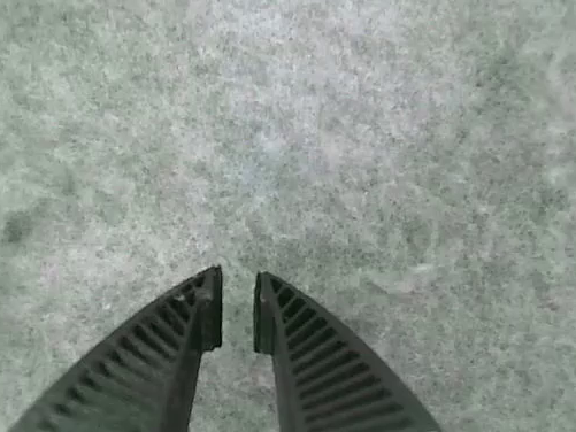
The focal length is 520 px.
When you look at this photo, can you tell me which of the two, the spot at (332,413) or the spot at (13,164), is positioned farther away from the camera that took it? The spot at (13,164) is deeper.
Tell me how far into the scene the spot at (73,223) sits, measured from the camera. I'd estimate 14.2 cm.
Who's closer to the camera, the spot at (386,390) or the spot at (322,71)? It looks like the spot at (386,390) is nearer.
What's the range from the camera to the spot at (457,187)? Maybe 15.3 cm.
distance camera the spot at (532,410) 14.8 cm, roughly.
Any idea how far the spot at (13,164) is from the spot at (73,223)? That's roughly 2.5 cm.
